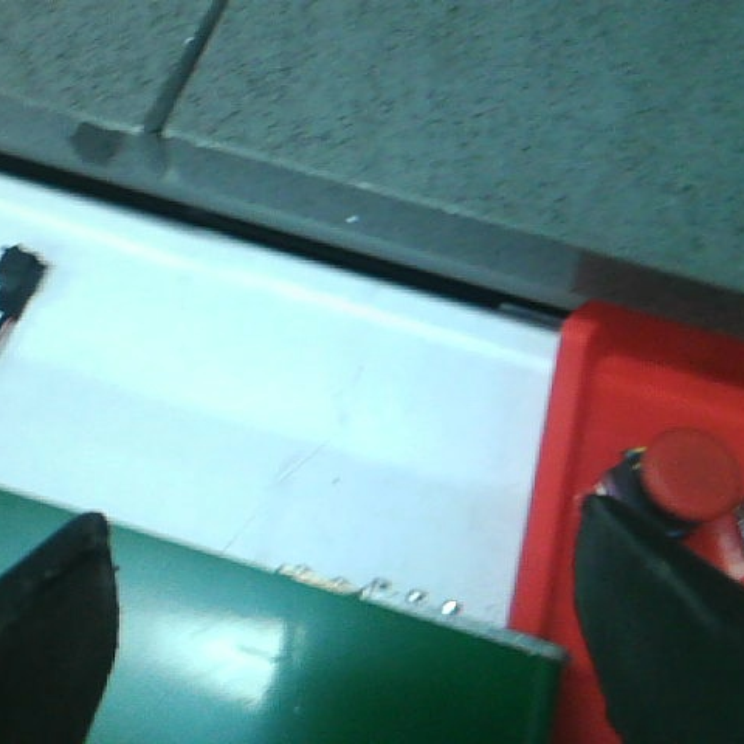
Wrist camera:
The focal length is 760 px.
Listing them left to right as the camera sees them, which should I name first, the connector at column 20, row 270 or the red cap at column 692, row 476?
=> the connector
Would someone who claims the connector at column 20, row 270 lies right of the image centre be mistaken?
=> yes
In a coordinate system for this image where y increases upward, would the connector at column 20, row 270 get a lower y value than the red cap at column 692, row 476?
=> no
